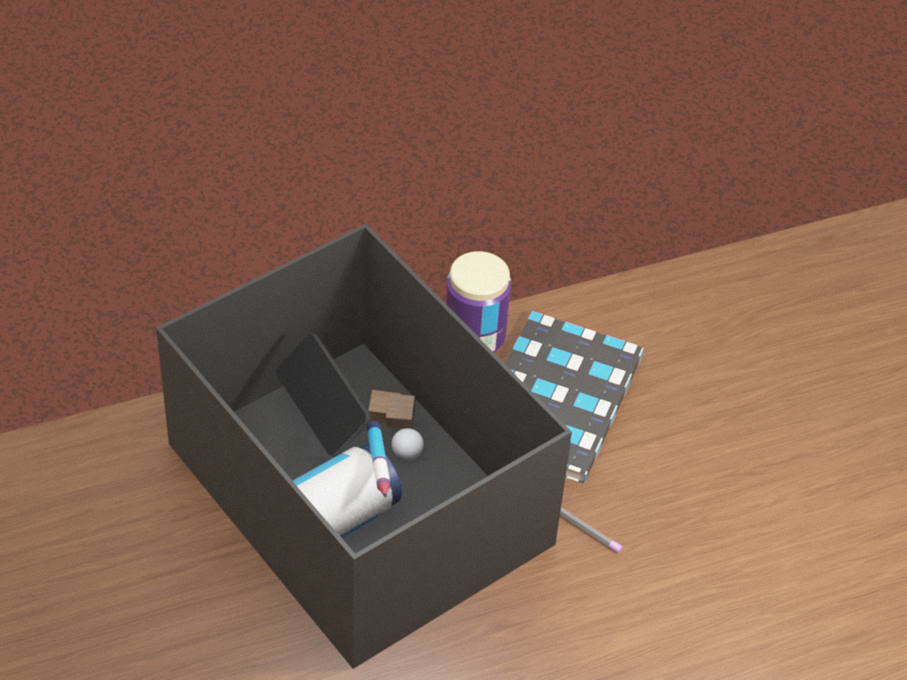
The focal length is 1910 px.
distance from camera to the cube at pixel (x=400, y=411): 7.7 feet
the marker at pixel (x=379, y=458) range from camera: 7.4 feet
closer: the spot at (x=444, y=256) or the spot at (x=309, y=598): the spot at (x=309, y=598)
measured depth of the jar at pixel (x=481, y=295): 7.9 feet
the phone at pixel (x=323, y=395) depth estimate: 7.6 feet
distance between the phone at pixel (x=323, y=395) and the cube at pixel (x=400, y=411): 0.3 feet
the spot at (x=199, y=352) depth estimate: 7.5 feet
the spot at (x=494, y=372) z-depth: 7.3 feet
